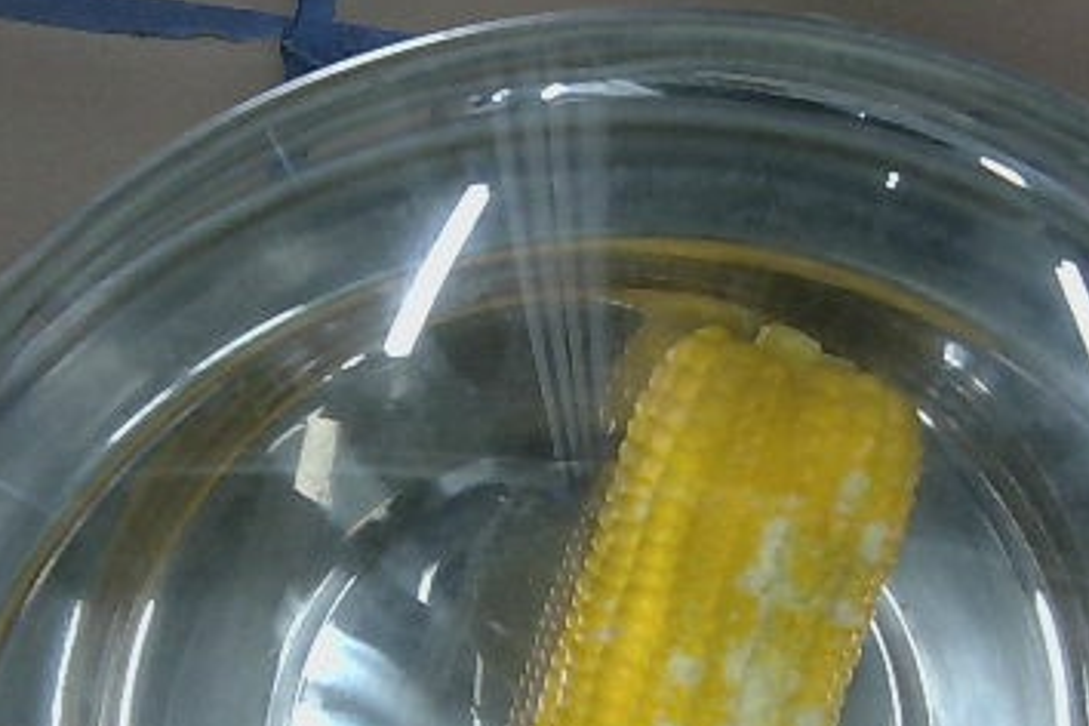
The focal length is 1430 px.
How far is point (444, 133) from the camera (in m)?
0.192
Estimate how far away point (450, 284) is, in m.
0.210
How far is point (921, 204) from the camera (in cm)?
19.8
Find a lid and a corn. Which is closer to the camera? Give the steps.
Lid: pixel (56, 592), depth ≈ 20.5 cm
Corn: pixel (730, 558), depth ≈ 23.4 cm
Depths: 20.5 < 23.4
Answer: lid
